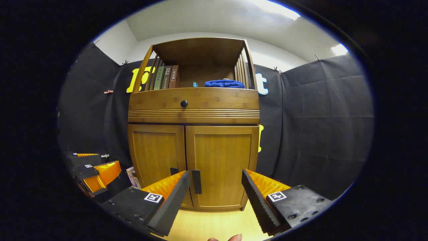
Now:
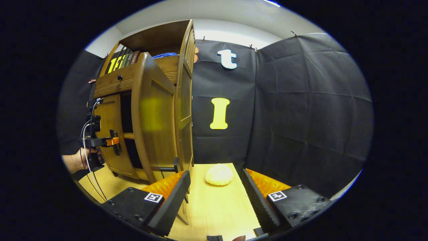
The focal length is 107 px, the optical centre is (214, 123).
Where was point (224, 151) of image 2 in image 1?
hidden
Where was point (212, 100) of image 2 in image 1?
hidden
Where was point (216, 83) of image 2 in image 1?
hidden
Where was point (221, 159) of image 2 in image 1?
hidden
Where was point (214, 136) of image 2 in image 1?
hidden
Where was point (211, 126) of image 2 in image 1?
hidden
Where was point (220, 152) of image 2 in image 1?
hidden
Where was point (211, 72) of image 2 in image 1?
hidden
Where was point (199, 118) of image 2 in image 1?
hidden
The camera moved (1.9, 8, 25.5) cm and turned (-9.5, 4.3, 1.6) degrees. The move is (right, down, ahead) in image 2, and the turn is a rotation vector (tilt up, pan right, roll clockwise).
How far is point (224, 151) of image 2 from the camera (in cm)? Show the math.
Match in image 1: hidden, so can't triangulate
Estimated depth ~ 62.7 cm
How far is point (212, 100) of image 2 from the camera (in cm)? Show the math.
Match in image 1: hidden, so can't triangulate
Estimated depth ~ 57.4 cm
